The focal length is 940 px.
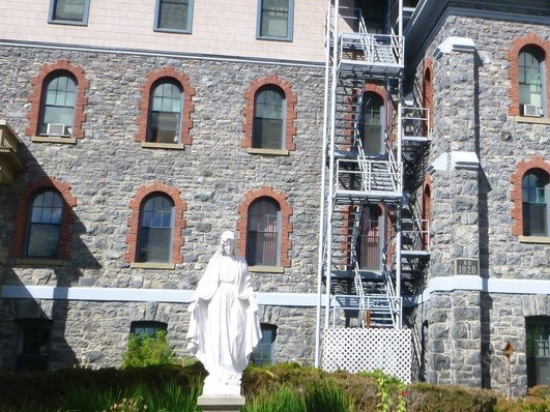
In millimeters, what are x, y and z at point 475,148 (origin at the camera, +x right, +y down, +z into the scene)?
(4889, -1384, 22668)

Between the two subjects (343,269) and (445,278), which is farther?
(343,269)

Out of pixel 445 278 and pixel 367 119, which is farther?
pixel 367 119

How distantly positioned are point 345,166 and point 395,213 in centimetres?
260

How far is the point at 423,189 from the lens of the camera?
24.9m

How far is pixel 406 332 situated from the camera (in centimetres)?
2331

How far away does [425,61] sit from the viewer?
25753 millimetres

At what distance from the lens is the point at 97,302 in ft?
86.1

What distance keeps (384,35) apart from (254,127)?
15.2 ft

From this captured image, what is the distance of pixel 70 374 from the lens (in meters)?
16.8

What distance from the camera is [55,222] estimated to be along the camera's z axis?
87.9 ft

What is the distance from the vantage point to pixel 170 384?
14.5m

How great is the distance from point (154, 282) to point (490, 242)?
928cm

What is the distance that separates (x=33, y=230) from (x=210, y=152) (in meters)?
5.13

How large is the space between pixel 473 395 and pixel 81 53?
1708cm

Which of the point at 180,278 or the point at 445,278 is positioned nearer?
the point at 445,278

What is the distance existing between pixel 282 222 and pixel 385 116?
4.29m

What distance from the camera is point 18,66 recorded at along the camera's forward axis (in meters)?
27.9

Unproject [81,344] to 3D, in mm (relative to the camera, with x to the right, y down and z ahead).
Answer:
(-4974, 3559, 26026)

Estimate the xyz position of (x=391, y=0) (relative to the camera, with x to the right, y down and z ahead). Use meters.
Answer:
(3.45, -6.17, 27.84)

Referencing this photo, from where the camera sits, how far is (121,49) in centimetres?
2793
